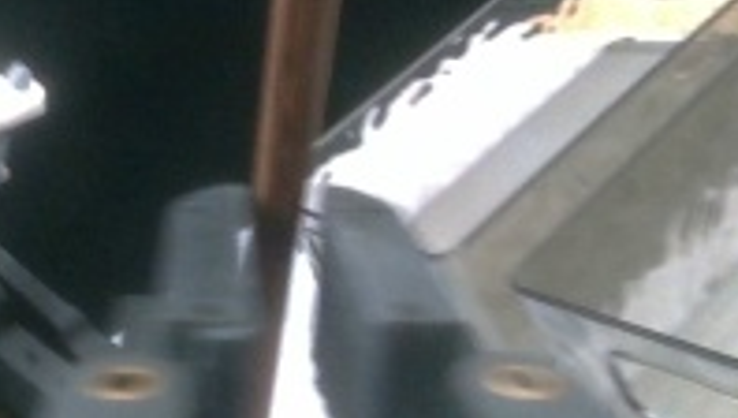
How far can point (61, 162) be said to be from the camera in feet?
3.978

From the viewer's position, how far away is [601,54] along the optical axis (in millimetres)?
548

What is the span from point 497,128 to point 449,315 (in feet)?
1.477

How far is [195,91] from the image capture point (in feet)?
4.273

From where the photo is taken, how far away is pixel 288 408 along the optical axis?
0.398m

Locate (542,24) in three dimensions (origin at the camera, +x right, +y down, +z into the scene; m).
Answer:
(0.102, -0.113, 0.523)

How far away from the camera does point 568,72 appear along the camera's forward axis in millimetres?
542

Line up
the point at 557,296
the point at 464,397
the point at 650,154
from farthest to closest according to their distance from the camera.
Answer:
the point at 650,154 → the point at 557,296 → the point at 464,397

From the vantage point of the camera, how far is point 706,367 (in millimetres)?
229

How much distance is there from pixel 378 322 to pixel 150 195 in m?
1.284

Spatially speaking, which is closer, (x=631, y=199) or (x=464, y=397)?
(x=464, y=397)

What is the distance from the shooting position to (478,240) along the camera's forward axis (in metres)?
0.312

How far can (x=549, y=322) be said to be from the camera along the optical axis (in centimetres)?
27.8

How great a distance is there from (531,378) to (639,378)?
0.207 meters

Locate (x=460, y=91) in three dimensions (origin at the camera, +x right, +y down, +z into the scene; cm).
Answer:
(5.1, -6.9, 49.4)

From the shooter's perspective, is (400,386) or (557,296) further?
(557,296)

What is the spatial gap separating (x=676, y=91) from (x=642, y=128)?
2.3 centimetres

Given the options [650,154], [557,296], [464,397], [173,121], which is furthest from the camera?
[173,121]

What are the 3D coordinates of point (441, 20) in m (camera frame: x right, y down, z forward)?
(0.122, -0.335, 1.487)

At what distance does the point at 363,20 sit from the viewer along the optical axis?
4.649ft

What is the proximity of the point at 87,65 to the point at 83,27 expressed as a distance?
0.188 feet

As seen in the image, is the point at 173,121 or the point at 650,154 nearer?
the point at 650,154

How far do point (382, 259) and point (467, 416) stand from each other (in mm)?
22
